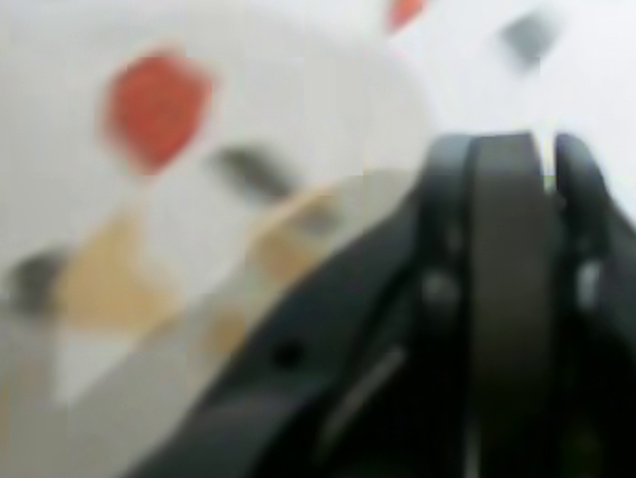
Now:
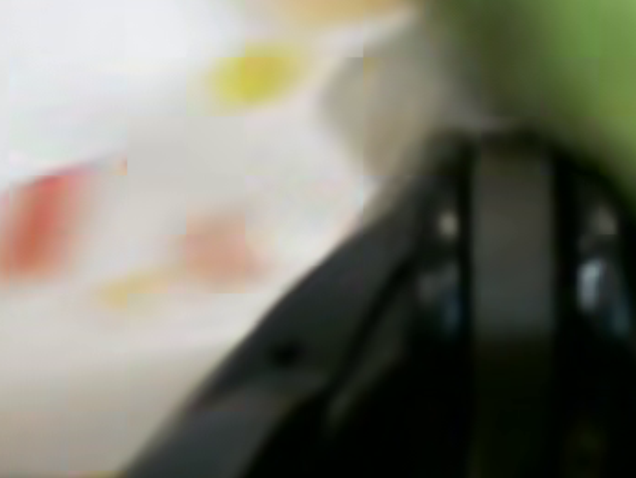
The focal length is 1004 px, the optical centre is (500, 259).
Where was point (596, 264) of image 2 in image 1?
on the gripper
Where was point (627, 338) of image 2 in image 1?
on the gripper
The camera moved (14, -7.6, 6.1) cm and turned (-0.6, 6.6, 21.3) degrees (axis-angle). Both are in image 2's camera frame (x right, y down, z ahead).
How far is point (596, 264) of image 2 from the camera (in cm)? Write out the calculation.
Match in image 1: it moves with the camera, so can't triangulate
Depth ≈ 9.9 cm
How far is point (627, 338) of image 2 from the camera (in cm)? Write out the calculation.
Match in image 1: it moves with the camera, so can't triangulate
Depth ≈ 9.1 cm
